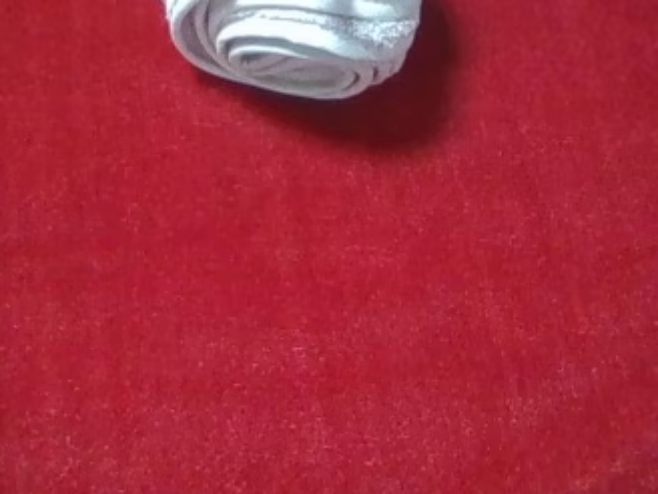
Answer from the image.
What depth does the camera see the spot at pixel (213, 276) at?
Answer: 38.0 cm
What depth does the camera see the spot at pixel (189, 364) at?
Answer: 36.3 cm
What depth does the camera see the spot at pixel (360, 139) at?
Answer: 41.3 cm
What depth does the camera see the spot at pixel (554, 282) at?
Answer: 38.6 cm
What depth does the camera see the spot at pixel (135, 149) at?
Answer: 40.5 cm
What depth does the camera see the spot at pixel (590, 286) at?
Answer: 38.6 cm
